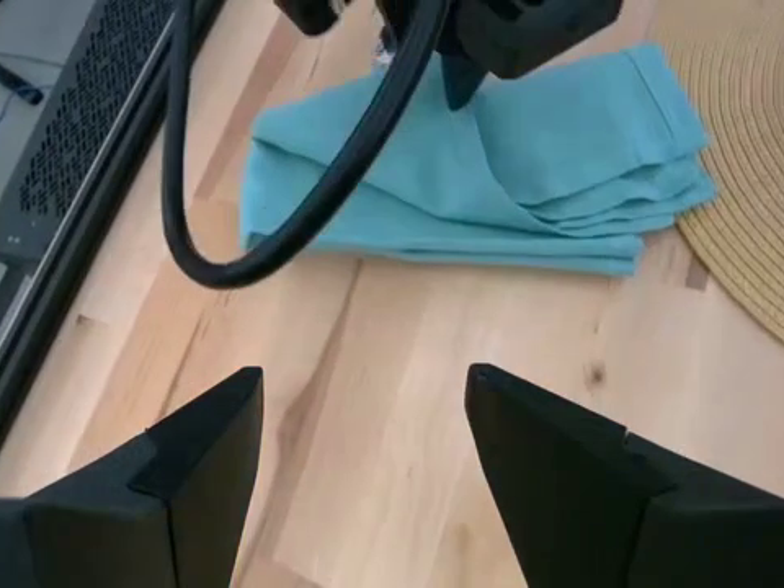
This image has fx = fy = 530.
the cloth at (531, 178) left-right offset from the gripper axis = right: 11.0 centimetres
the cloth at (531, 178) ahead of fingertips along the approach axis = 21.5 centimetres
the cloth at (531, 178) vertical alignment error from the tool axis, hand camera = up: 1.7 centimetres
